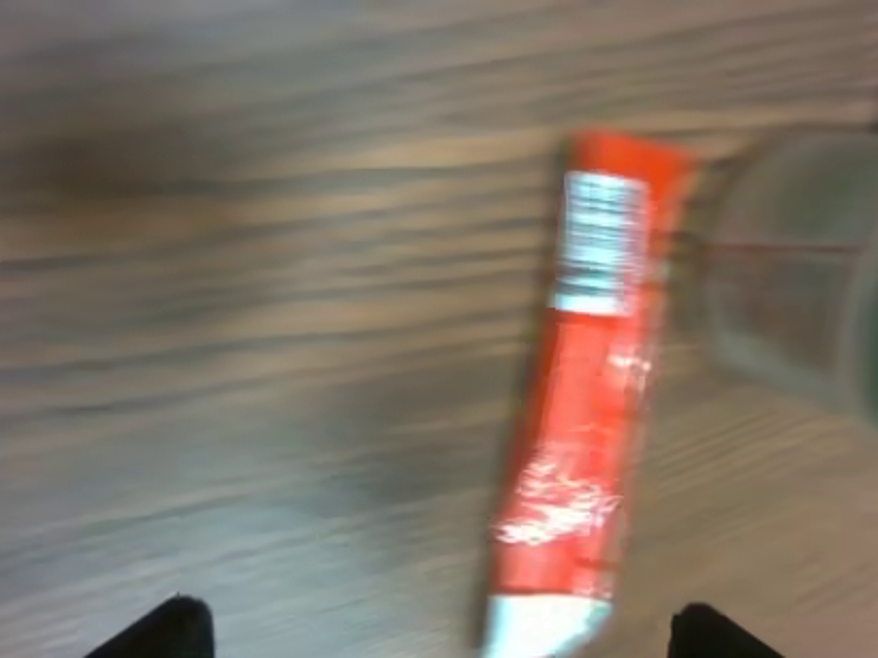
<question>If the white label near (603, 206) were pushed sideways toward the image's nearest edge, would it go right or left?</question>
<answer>right</answer>
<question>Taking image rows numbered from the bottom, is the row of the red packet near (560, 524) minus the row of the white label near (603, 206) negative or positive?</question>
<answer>negative</answer>
